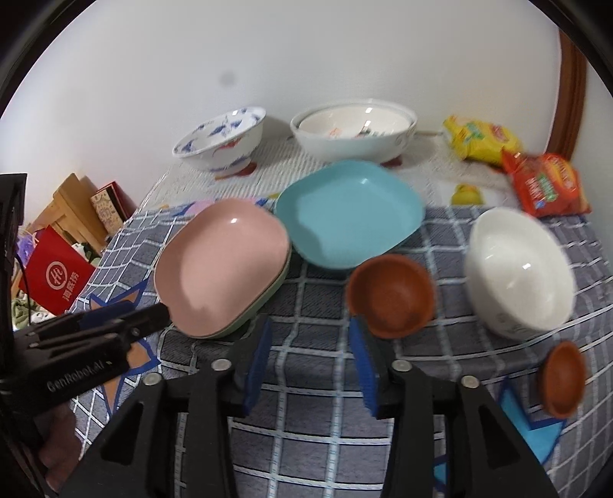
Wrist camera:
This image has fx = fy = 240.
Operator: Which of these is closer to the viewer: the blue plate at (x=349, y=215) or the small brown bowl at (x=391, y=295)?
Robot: The small brown bowl, by the look of it.
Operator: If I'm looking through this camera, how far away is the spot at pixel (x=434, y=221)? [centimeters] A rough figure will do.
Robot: That's 24 cm.
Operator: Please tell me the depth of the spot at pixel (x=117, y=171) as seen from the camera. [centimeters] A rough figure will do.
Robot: I'd estimate 52 cm.
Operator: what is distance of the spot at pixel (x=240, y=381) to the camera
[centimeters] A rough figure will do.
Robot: The spot at pixel (x=240, y=381) sits about 7 cm away.
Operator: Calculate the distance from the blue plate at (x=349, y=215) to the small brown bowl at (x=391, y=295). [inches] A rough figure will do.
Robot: Close to 4 in.
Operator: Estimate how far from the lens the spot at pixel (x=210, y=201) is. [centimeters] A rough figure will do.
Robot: Roughly 32 cm from the viewpoint.
